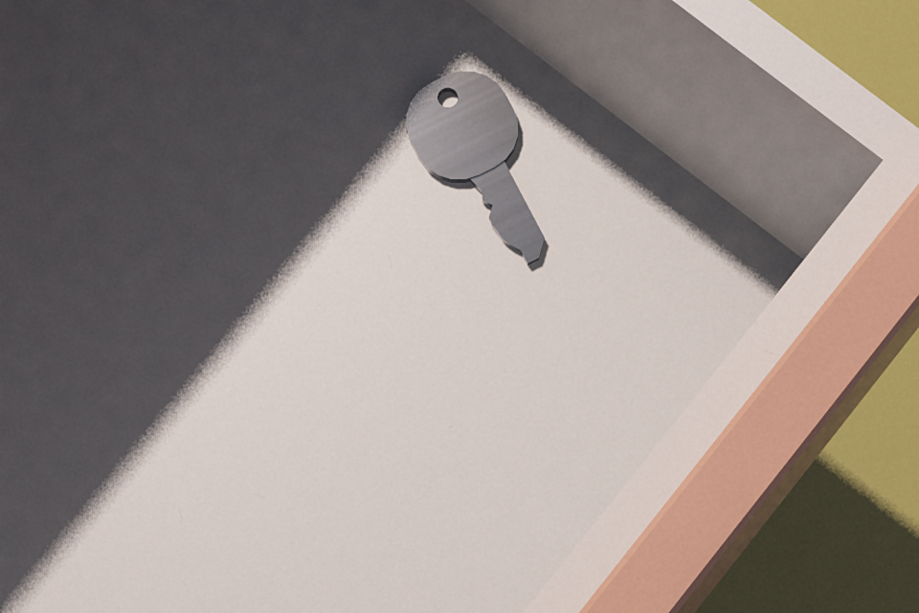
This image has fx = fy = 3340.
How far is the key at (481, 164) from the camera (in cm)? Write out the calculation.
Real size ≈ 4.1 cm
Endpoints: (438, 79), (531, 264)
Size in pixels = sqrt((531 - 438)^2 + (264 - 79)^2) = 207 px
Depth = focal length * real size / size in pixels = 3340 * 4.1 / 207 = 66.2 cm
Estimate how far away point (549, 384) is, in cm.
64.3
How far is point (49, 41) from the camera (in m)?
0.66
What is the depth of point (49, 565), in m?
0.64
